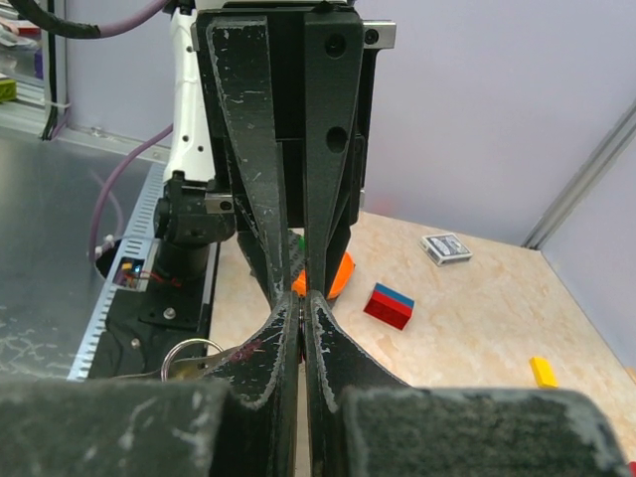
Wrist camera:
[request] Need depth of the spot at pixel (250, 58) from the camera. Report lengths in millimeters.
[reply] I'd say 151 mm.
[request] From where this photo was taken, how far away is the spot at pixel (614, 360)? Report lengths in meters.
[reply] I'd estimate 0.747 m.
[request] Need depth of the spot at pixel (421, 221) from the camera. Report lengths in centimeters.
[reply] It's about 95.3 cm away.
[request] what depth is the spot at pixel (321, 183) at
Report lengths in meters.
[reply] Approximately 0.159 m.
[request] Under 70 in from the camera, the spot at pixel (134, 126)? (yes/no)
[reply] Yes
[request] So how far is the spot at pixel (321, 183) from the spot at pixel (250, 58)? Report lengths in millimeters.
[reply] Roughly 51 mm.
